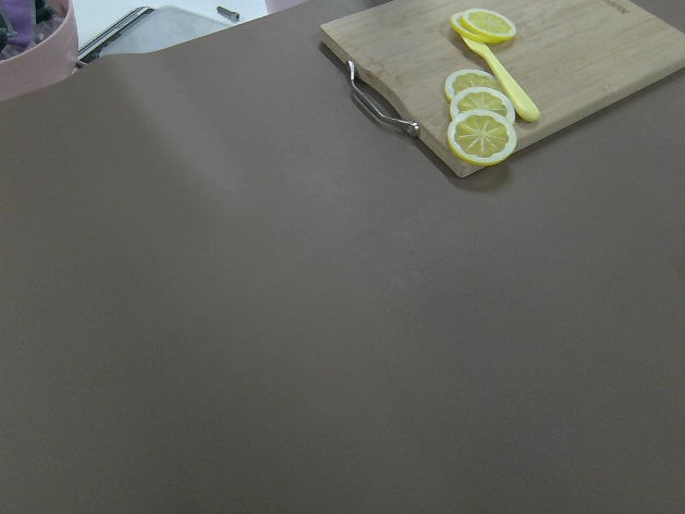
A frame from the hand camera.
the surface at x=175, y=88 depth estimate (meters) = 0.502
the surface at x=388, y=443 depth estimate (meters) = 0.320
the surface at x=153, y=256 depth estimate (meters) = 0.395
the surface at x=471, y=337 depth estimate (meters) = 0.361
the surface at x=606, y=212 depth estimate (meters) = 0.423
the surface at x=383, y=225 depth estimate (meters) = 0.414
